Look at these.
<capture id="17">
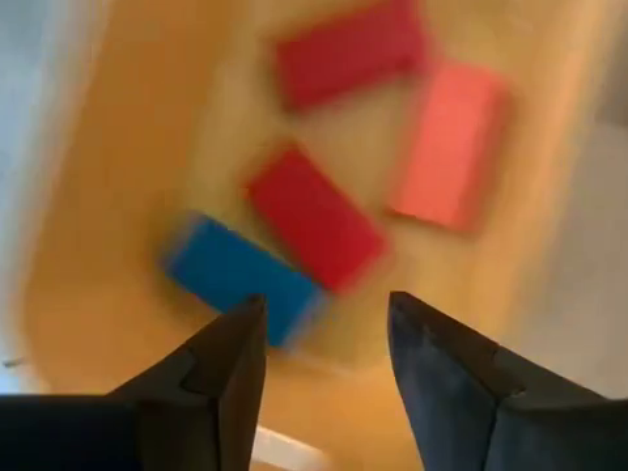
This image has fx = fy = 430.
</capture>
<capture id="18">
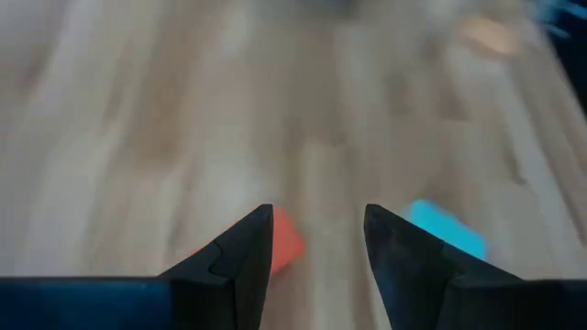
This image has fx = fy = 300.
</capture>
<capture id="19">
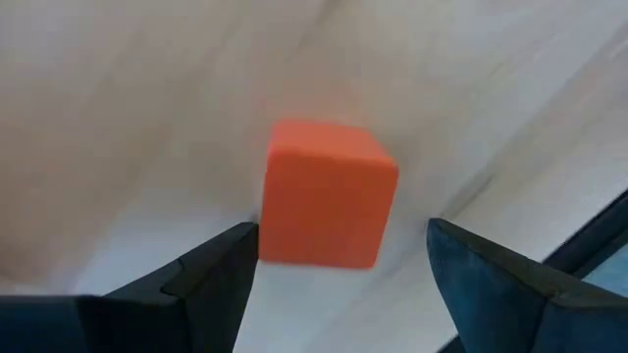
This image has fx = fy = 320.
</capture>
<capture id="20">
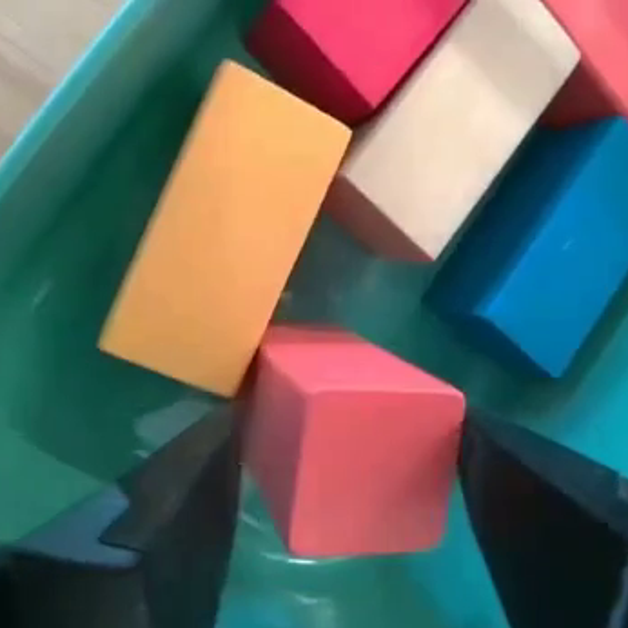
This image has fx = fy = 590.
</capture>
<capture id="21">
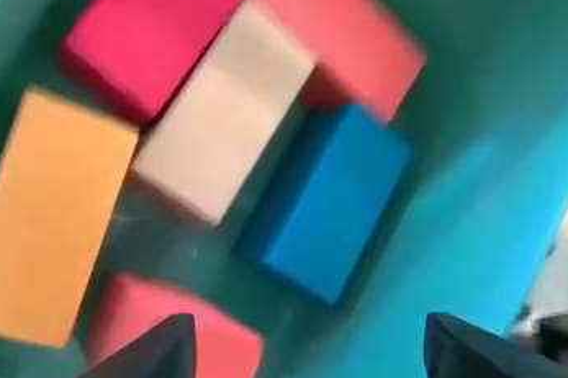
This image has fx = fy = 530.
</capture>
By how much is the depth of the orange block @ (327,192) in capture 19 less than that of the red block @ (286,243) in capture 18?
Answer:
4.7 inches
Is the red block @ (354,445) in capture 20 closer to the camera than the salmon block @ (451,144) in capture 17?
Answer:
yes
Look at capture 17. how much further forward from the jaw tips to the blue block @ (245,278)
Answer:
2.1 inches
